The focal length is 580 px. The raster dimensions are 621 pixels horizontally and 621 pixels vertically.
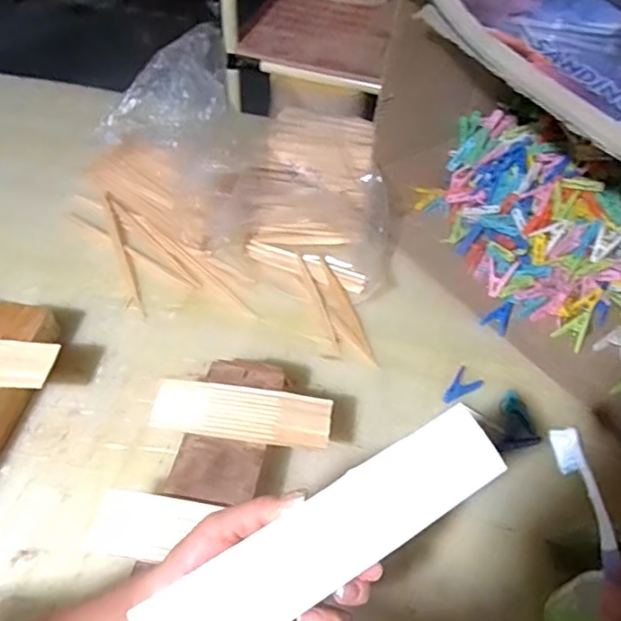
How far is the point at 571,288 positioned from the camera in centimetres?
76.0

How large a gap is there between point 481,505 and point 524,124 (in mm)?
566

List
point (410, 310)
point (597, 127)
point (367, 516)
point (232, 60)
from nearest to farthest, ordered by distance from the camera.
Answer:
point (367, 516) < point (597, 127) < point (410, 310) < point (232, 60)

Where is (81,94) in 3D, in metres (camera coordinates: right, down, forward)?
(-0.401, -0.378, 1.010)

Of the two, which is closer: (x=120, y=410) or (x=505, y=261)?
(x=120, y=410)

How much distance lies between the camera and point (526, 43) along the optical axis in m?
0.594

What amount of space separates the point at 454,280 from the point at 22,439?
1.859 ft

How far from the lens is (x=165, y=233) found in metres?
0.828

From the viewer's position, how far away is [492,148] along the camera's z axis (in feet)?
2.795

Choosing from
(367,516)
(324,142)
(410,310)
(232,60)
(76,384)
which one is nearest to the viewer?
(367,516)

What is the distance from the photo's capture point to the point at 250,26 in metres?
1.166

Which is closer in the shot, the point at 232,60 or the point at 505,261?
the point at 505,261

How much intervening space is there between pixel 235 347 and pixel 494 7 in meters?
0.480

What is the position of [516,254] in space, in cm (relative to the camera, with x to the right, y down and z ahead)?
(28.3, -7.8, 79.5)

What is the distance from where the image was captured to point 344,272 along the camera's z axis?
0.789m

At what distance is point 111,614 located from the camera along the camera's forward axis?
0.343 metres

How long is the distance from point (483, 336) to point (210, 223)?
1.248 ft

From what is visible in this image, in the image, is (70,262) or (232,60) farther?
(232,60)

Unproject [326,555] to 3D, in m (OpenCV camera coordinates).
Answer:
(0.009, 0.146, 0.344)

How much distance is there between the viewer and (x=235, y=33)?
1095 millimetres

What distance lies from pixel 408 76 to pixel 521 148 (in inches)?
8.85

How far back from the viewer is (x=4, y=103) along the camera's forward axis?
97.0 cm

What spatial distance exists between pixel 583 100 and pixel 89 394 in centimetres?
60.0
